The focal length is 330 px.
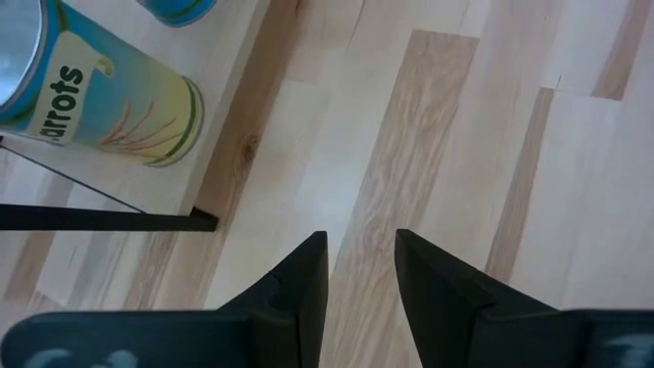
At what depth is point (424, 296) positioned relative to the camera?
81 mm

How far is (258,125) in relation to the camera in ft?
0.86

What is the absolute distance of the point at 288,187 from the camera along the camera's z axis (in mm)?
247

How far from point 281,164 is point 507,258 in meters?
0.17

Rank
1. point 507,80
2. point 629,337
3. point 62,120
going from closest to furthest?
point 629,337
point 62,120
point 507,80

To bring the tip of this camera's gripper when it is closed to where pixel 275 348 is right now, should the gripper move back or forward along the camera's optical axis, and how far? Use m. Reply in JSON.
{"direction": "back", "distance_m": 0.064}

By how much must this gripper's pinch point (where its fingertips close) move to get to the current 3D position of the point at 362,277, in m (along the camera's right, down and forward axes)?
(0.011, 0.041, 0.112)

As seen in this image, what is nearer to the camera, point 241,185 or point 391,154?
point 391,154

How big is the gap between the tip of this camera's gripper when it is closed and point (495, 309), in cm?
5.5

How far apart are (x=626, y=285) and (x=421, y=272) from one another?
0.574ft

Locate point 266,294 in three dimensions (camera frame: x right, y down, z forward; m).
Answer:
(-0.012, 0.021, 0.064)

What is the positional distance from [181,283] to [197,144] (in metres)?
0.12

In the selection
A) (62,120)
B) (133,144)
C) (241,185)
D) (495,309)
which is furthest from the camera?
(241,185)

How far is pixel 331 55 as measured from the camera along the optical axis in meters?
0.25

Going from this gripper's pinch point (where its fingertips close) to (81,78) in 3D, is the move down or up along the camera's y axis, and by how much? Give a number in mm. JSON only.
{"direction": "up", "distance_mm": 68}

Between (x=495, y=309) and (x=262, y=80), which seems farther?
(x=262, y=80)

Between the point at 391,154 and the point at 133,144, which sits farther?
the point at 391,154

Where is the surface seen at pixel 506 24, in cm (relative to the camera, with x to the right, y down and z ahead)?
(11.8, -11.0, 22.0)

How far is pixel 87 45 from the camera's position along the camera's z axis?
0.15m

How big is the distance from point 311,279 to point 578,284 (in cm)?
18.9

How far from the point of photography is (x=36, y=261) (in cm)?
30.9

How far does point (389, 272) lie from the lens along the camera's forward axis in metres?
0.22

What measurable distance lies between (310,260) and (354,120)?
173mm

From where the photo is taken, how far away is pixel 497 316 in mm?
55

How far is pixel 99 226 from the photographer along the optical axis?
0.17 meters

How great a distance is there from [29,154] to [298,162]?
227mm

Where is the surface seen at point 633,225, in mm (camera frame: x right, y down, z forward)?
(170, 21, 183)
